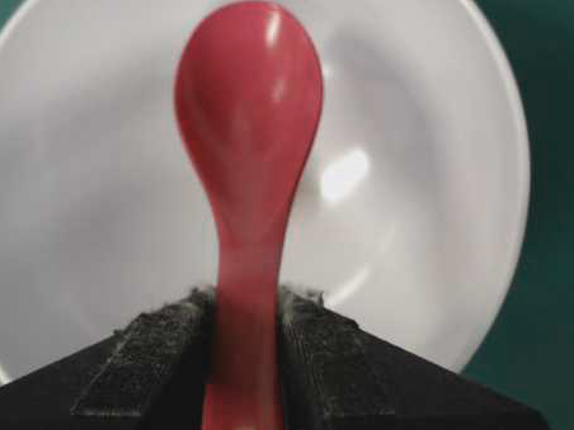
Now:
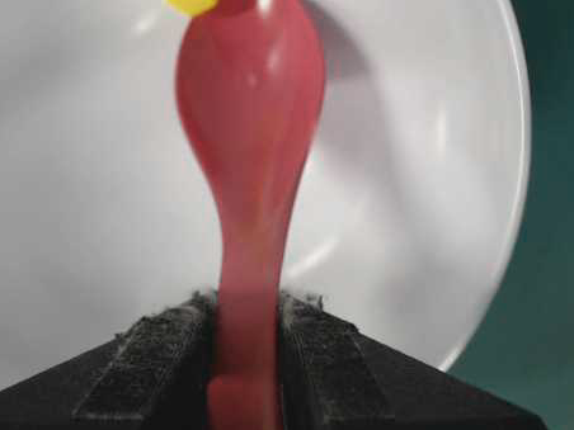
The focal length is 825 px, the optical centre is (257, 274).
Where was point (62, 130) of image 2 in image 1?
[110, 220]
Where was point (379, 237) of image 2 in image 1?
[383, 322]
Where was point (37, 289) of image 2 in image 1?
[67, 347]
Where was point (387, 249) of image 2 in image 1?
[391, 329]
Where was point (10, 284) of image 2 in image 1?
[44, 336]
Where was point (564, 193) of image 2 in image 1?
[554, 312]
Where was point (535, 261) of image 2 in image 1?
[528, 376]
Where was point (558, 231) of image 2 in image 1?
[548, 347]
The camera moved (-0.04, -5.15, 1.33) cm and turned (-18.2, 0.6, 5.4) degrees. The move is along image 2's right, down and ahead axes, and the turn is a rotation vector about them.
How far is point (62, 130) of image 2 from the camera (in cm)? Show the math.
Same point in image 1: (110, 220)
Lens distortion: small
With the camera's turn undone = (110, 220) rotated by (18.2, -0.6, -5.4) degrees = (72, -42)
Shift in y = -42 - 130 = -172 px
Pixels from centre = -42 - 274 = -316 px
Depth = (focal length × move down - pixels from centre × move ahead) / shift = (825 × (-5.15) - (-316) × 1.33) / (-172) = (-4248.75 - (-420.28)) / (-172) = -3828.47 / (-172) = 22.3 cm
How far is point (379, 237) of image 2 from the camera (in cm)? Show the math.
Same point in image 1: (383, 322)
Lens distortion: small
With the camera's turn undone = (383, 322) rotated by (18.2, -0.6, -5.4) degrees = (370, 43)
Shift in y = 43 - 237 = -194 px
Pixels from centre = 43 - 274 = -231 px
Depth = (focal length × move down - pixels from centre × move ahead) / shift = (825 × (-5.15) - (-231) × 1.33) / (-194) = (-4248.75 - (-307.23)) / (-194) = -3941.52 / (-194) = 20.3 cm
